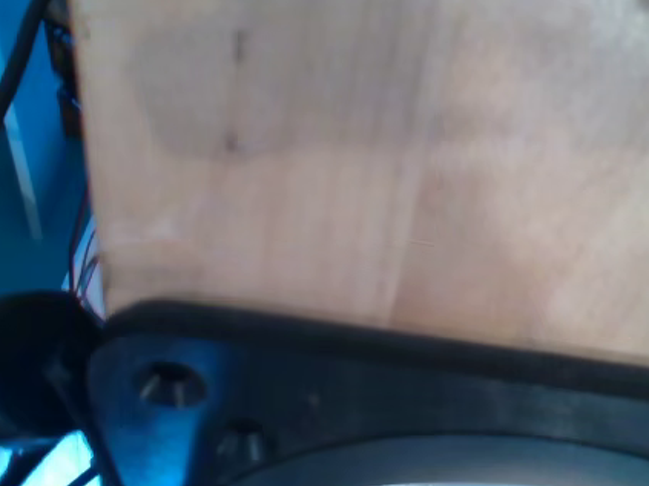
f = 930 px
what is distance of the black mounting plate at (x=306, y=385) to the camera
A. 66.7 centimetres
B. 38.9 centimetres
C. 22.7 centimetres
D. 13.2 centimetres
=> D
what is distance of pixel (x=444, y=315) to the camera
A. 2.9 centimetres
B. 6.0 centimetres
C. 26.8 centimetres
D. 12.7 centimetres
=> D
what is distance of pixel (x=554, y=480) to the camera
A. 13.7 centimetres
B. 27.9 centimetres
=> A
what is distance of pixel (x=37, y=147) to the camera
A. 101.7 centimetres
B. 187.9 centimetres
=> A
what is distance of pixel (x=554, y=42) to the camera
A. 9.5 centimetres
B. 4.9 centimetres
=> A
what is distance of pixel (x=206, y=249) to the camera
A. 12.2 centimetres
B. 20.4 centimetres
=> A
